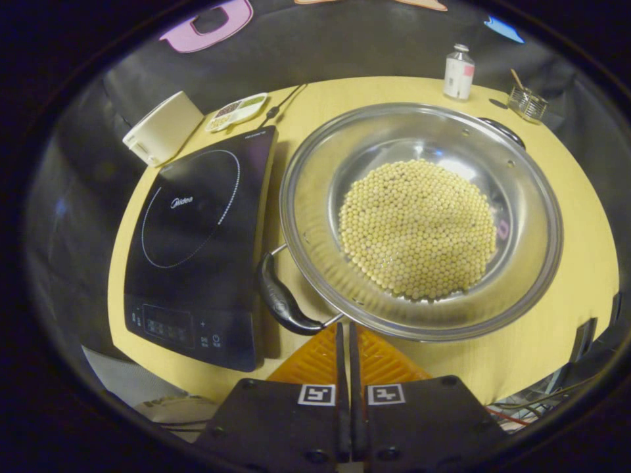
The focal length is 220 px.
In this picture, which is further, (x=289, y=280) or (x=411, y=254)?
(x=289, y=280)

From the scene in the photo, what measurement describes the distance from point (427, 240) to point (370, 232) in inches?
2.37

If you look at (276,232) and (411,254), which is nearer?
(411,254)

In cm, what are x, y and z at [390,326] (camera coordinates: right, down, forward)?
(4.8, 6.9, 12.2)

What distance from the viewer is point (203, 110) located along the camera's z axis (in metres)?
0.449

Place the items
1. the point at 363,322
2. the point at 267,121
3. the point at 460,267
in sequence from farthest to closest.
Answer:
the point at 267,121 → the point at 460,267 → the point at 363,322

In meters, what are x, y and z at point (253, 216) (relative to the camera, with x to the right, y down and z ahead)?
(-0.063, -0.023, 0.206)

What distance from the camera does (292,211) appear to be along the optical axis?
0.178 meters

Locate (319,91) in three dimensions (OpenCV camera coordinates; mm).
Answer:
(-7, -403, 402)

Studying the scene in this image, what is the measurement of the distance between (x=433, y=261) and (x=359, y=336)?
117 millimetres

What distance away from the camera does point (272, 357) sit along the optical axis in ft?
0.621

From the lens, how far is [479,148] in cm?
17.6

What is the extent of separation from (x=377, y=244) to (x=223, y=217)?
16.7cm

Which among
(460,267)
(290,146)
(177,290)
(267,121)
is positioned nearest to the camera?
(460,267)

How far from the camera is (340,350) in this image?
0.336 ft

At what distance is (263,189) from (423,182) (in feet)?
0.601

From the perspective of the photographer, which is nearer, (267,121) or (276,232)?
(276,232)

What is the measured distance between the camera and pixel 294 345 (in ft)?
0.625

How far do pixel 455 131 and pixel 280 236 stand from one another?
0.262m

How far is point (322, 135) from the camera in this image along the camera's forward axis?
205 mm

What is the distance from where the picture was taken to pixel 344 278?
0.574ft

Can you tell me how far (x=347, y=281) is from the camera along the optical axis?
174 millimetres

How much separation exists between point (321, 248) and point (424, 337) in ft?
0.395
